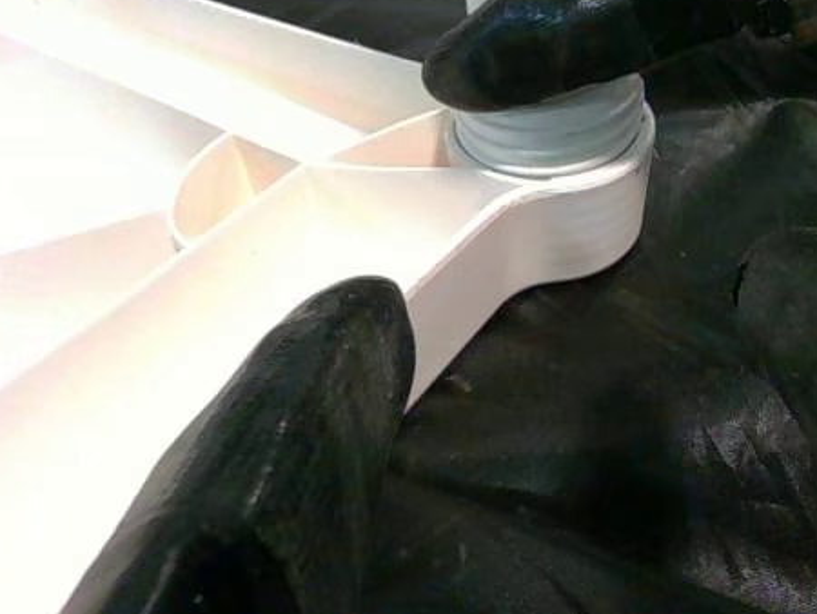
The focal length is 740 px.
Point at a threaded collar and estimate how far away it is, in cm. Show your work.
Pixel: (545, 133)
Edges: (467, 154), (641, 116)
Apparent size = sqrt((641 - 467)^2 + (154 - 116)^2) = 178 px
Actual size: about 4.0 cm
Depth = focal length * actual size / apparent size = 740 * 4.0 / 178 = 16.6 cm
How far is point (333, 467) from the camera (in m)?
0.068
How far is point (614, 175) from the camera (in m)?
0.167
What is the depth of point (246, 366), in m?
0.074
